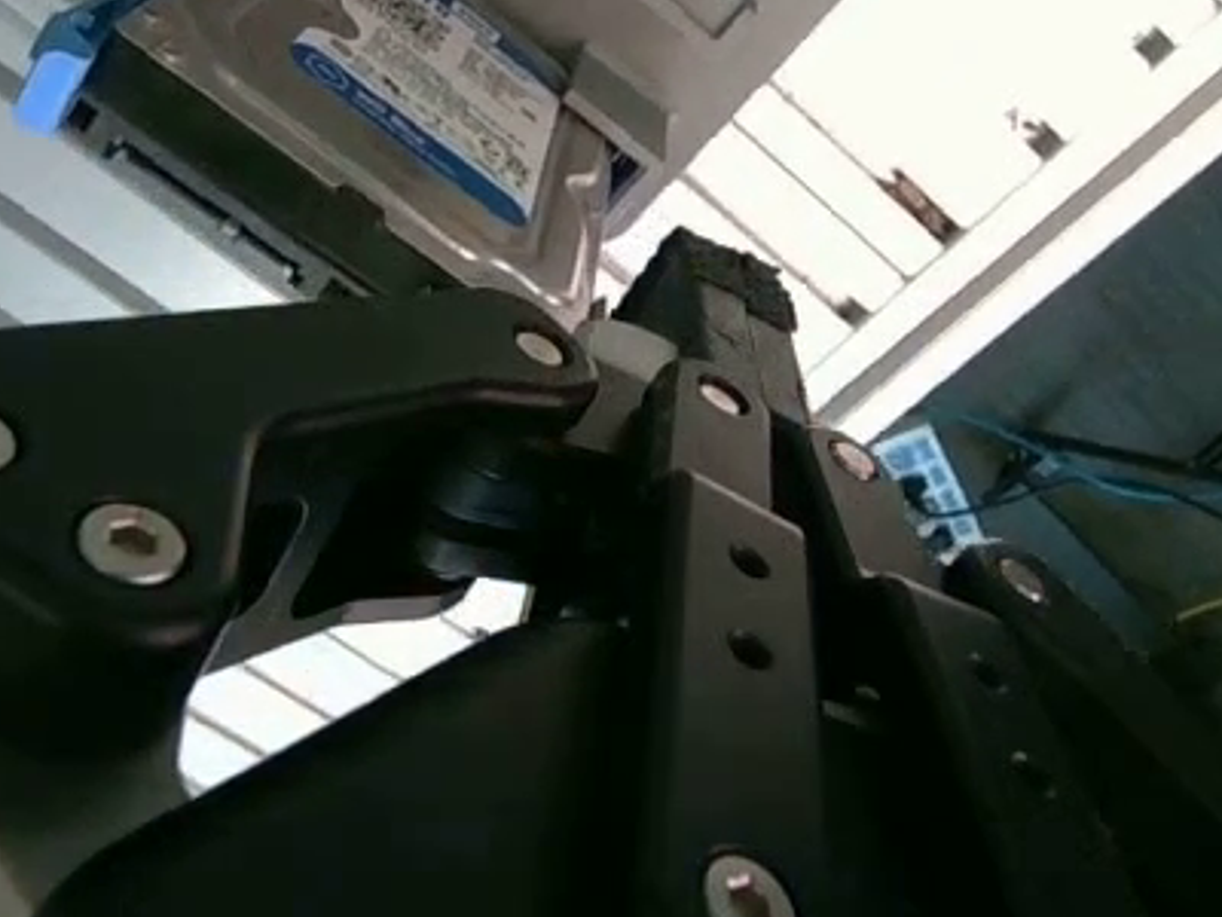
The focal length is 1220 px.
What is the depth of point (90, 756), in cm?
7.4
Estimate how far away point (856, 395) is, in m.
0.417
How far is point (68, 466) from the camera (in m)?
0.077
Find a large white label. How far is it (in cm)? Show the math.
Location: (441, 84)
Endpoints: (343, 7), (544, 156)
Span in pixels = sqrt((544 - 343)**2 + (156 - 7)**2) = 250 px
True span ~ 5.6 cm
Depth = focal length * true span / span in pixels = 1220 * 5.6 / 250 = 27.3 cm
